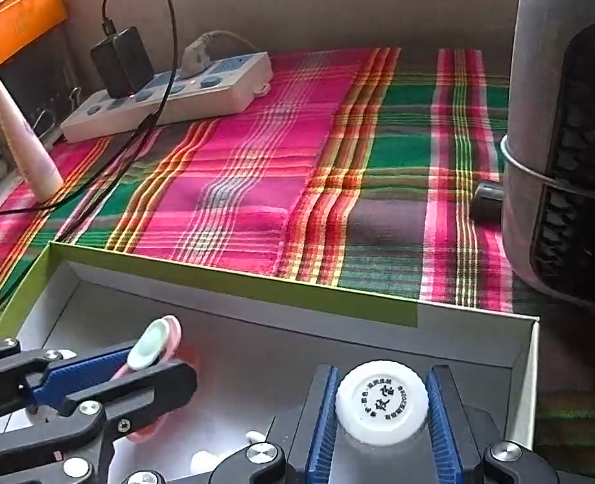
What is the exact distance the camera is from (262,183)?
0.236 m

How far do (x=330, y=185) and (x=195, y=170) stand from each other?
104mm

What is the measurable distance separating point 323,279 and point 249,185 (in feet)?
0.291

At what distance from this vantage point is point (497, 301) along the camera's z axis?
0.474ft

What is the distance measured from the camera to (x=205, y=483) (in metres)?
0.073

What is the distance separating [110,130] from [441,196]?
1.110ft

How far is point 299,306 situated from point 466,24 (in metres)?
0.364

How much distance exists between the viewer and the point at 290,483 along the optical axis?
0.231ft

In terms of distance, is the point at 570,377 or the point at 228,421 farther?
the point at 228,421

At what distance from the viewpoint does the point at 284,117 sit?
29.2 centimetres

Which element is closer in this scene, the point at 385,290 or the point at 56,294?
the point at 385,290

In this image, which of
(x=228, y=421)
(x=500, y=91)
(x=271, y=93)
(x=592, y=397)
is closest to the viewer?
(x=592, y=397)

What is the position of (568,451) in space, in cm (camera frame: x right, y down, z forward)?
(8.7, 7.0, 9.6)

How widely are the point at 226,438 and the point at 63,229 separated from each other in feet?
0.747

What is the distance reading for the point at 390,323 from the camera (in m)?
0.125

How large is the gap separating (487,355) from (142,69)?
40.3 centimetres

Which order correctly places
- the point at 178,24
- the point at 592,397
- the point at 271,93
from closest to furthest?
the point at 592,397 → the point at 271,93 → the point at 178,24

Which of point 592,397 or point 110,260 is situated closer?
point 592,397

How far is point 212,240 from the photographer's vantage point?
213 mm

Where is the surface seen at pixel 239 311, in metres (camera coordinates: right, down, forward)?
(-0.024, 0.027, 0.160)

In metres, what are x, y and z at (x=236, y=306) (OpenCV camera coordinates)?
(-0.025, 0.025, 0.158)

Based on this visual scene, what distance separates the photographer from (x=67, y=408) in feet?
0.339

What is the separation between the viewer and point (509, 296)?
143mm
